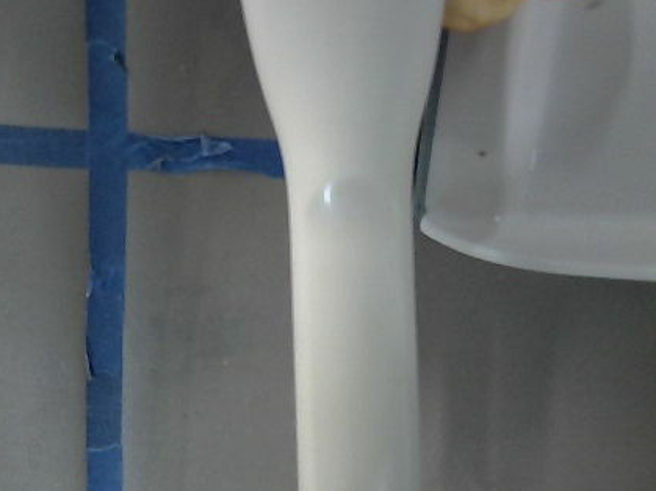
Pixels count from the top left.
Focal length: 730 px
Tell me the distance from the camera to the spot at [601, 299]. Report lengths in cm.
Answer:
approximately 19.9 cm
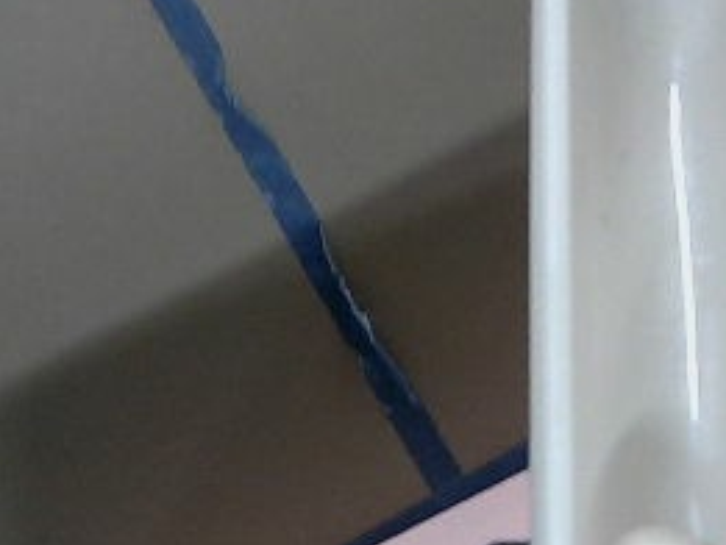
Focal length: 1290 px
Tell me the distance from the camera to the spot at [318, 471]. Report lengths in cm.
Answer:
approximately 37.2 cm
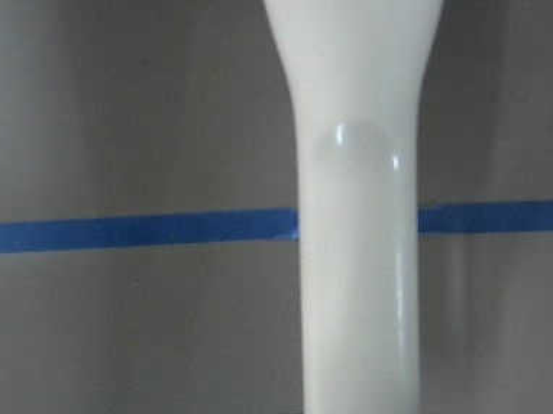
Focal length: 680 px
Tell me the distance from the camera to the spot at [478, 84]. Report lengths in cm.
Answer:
approximately 18.1 cm
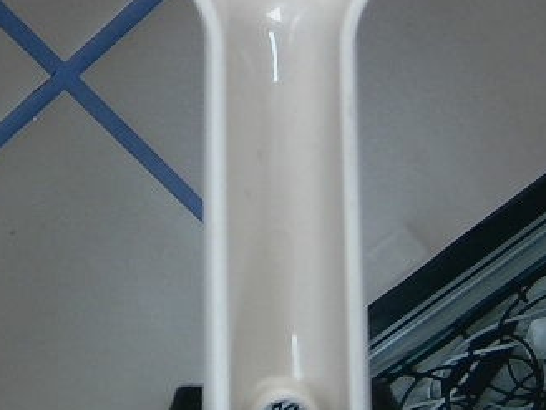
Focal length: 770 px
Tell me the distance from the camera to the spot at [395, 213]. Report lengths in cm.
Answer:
approximately 46.1 cm
